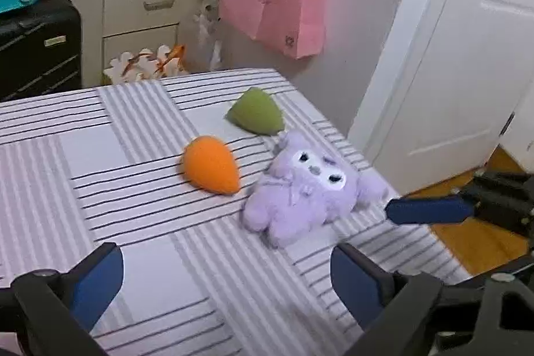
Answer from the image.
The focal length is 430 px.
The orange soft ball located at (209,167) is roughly 1.7 inches across.
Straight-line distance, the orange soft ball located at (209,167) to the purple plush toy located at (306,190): 2.9 inches.
